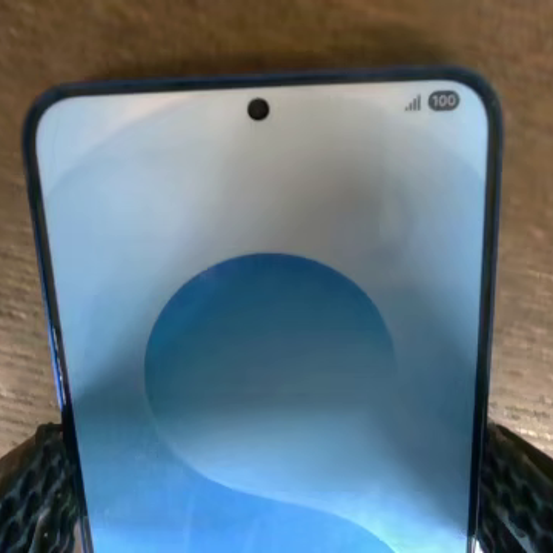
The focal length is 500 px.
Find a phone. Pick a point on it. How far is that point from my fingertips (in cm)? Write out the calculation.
Where the fingertips would meet: pixel (277, 454), depth ~ 9.5 cm
Phone: pixel (266, 208), depth ~ 7.4 cm
Forward = object depth - fingertip depth = 7.4 - 9.5 = -2.1 cm
Right of the fingertips ~ -0.1 cm
Down from the fingertips ~ -4.4 cm
Distance = sqrt(forward**2 + right**2 + down**2) = sqrt((-2.1)**2 + (-0.1)**2 + (-4.4)**2) = 4.9 cm
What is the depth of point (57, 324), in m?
0.079
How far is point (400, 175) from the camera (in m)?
0.072
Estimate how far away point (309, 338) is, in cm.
8.0
